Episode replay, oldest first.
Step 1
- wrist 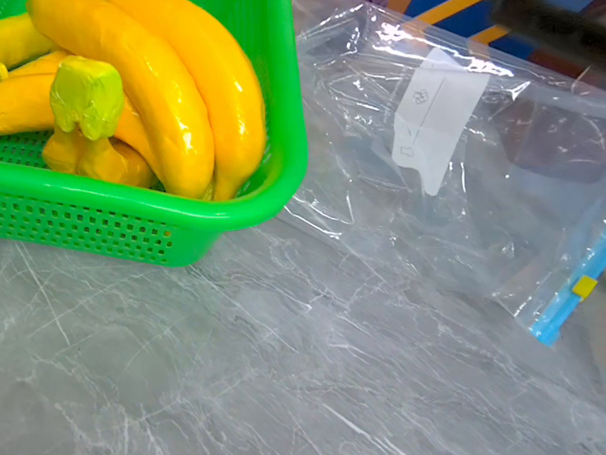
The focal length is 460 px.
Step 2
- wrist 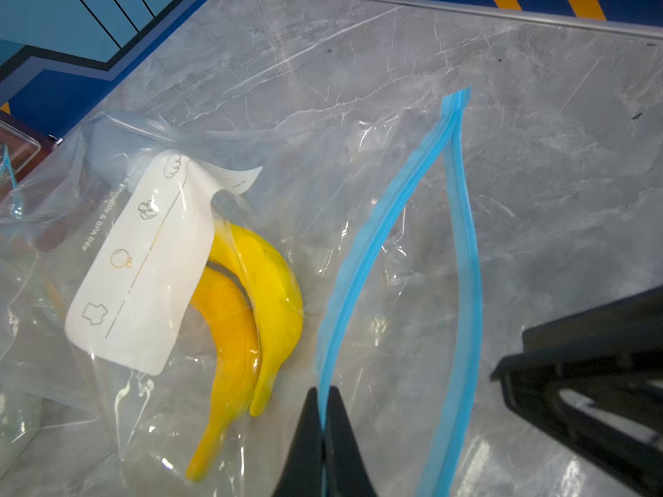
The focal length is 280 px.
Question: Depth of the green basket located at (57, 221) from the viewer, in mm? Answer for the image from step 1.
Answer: 244

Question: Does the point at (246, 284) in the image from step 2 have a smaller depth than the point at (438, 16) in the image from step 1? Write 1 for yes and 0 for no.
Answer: 1

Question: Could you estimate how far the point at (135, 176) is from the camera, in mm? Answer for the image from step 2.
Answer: 165

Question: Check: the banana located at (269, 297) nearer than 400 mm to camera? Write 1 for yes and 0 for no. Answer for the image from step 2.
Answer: 1

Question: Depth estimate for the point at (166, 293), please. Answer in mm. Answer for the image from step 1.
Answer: 297

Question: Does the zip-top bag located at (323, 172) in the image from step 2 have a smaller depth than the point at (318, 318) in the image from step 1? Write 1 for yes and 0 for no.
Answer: 1

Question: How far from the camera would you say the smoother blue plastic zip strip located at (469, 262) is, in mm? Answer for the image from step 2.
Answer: 189

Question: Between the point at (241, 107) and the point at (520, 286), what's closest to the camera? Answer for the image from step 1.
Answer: point at (241, 107)

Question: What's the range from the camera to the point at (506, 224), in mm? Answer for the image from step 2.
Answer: 199

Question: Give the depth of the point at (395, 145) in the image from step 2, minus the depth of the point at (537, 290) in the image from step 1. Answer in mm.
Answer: -183

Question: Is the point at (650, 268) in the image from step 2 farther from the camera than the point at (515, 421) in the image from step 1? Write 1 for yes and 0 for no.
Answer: 0

